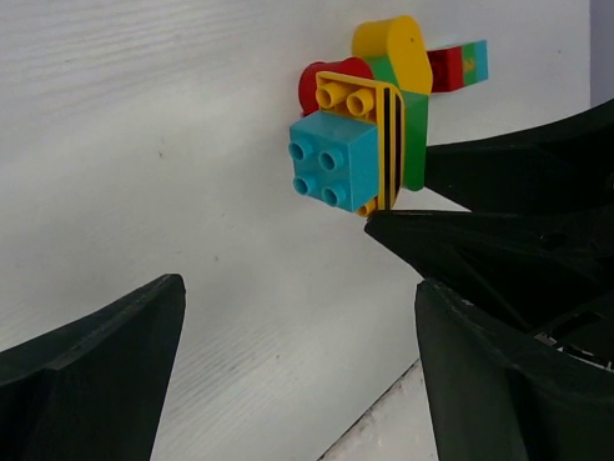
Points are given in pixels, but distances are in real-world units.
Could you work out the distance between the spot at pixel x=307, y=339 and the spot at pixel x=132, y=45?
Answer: approx. 21.7 cm
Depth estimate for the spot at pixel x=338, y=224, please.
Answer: approx. 34.9 cm
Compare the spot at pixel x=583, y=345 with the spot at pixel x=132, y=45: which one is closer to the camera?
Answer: the spot at pixel x=583, y=345
